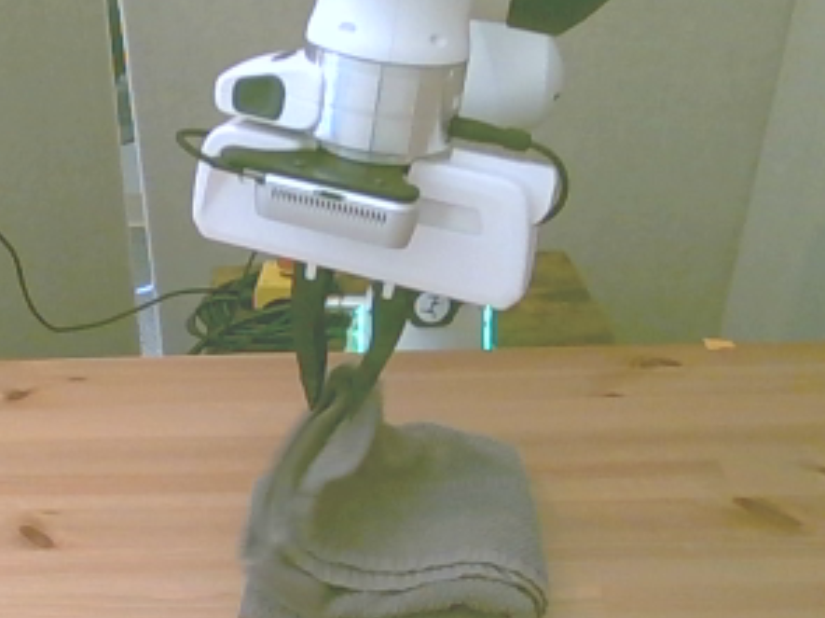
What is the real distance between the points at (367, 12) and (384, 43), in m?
0.017
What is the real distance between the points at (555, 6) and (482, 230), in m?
0.136
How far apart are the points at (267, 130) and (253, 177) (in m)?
0.034
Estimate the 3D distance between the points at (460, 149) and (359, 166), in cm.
5.6
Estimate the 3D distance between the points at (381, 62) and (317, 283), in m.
0.144
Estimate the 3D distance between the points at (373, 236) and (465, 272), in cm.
5.6
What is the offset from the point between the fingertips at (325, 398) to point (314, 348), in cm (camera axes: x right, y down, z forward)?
-0.8, -3.0, -2.6
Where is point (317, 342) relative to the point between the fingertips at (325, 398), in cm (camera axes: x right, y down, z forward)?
-0.7, -3.3, -2.8
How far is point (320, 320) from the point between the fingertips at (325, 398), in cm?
5.9
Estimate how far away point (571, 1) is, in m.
0.604
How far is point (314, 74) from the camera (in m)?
0.567
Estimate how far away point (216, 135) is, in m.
0.618
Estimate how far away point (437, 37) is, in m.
0.548
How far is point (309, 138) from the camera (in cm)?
60.4
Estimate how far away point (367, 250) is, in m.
0.622
